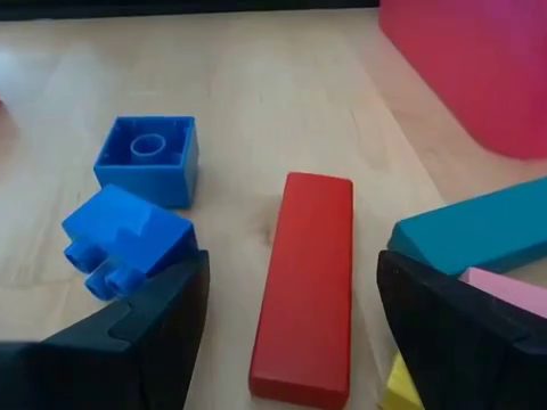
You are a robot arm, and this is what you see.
What two moves in the plane perpendicular to the gripper's axis would put the TCP in line with the red bar, in centimeters?
Right 0.4 centimetres, down 0.1 centimetres
